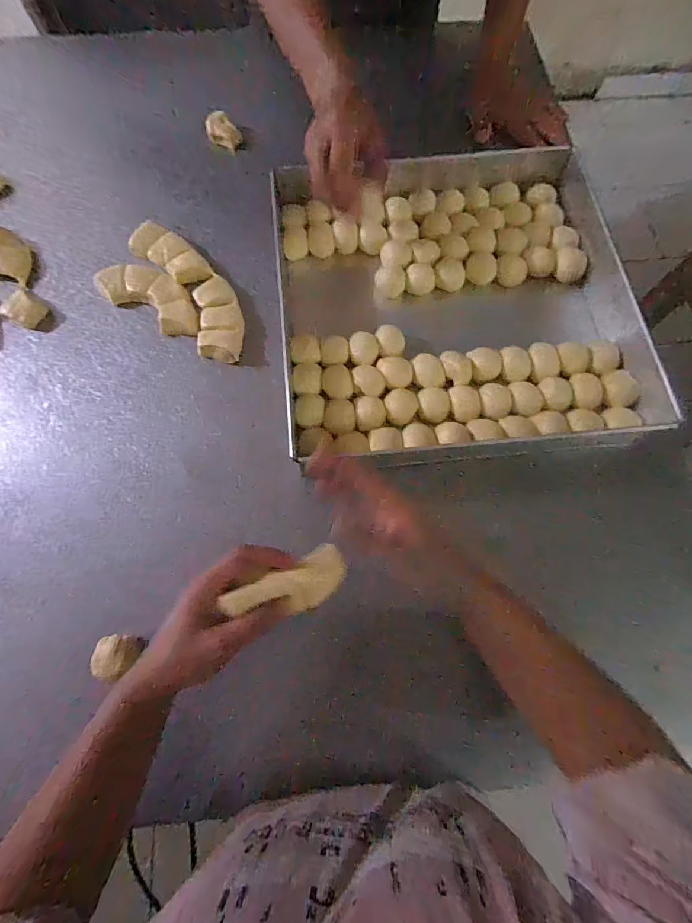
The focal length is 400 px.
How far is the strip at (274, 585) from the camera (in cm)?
31.5
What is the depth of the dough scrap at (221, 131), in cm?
61.1
